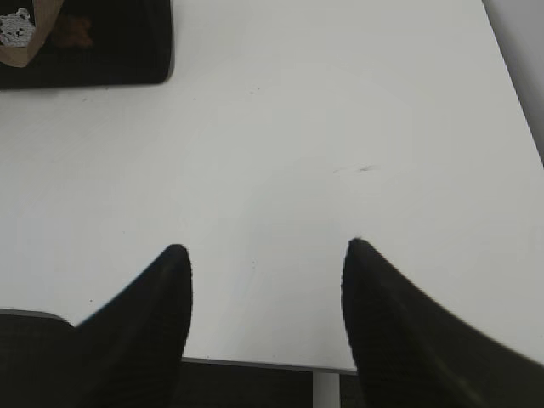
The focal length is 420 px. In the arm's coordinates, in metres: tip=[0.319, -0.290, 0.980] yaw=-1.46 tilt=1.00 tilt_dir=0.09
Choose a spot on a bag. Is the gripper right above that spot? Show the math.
Bag: pixel (27, 20)
Spot straight below the gripper: (255, 385)
Offset right in the image ≈ -0.211 m
Offset up in the image ≈ 0.296 m
Image right, in the arm's axes = (cos(yaw), sin(yaw)) = (cos(-1.46), sin(-1.46)) = (0.111, -0.994)
Image up, in the arm's axes = (-sin(yaw), cos(yaw)) = (0.994, 0.111)
Move = offset right * image right + offset up * image up = -0.211 * (0.111, -0.994) + 0.296 * (0.994, 0.111) = (0.271, 0.243) m
Goal = tip + move = (0.319, -0.290) + (0.271, 0.243) = (0.590, -0.047) m
Length of the move = sqrt(0.271^2 + 0.243^2) = 0.364 m
Lined up (within 0.02 m)? 0.364 >= 0.02, so no
